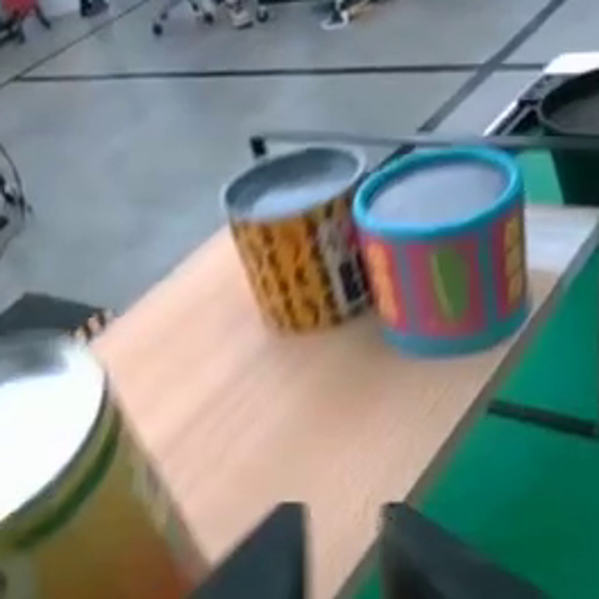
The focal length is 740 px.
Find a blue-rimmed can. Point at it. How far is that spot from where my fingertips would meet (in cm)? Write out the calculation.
Where the fingertips would meet: pixel (345, 535), depth ≈ 11.0 cm
Blue-rimmed can: pixel (439, 205), depth ≈ 27.2 cm
Ahead = object depth - fingertip depth = 27.2 - 11.0 = 16.2 cm
Right of the fingertips ≈ 5.0 cm
Down from the fingertips ≈ -9.4 cm
Straight-line distance = sqrt(ahead^2 + right^2 + down^2) = sqrt(16.2^2 + 5.0^2 + (-9.4)^2) = 19.4 cm
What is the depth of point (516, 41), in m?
3.112
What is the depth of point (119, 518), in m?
0.169
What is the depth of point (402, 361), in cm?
29.5
